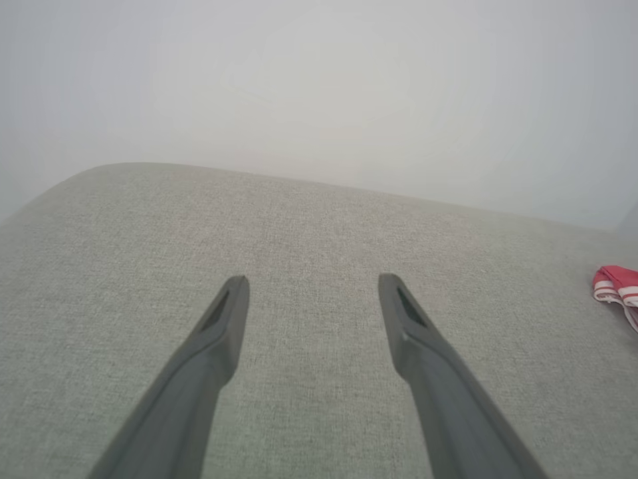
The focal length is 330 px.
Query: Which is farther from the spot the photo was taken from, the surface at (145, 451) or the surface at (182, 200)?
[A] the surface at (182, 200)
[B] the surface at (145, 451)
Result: A
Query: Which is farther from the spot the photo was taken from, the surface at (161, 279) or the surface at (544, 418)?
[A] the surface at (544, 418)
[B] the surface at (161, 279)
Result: B
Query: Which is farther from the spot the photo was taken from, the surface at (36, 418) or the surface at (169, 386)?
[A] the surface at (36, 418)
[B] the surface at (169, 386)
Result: A
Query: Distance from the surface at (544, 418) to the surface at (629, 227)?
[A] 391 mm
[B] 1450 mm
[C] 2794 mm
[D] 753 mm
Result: D
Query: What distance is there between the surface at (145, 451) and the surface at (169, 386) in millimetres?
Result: 13 mm
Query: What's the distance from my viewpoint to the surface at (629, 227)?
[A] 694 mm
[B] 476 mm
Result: A
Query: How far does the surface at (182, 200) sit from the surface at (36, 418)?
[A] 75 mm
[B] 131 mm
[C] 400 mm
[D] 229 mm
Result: D
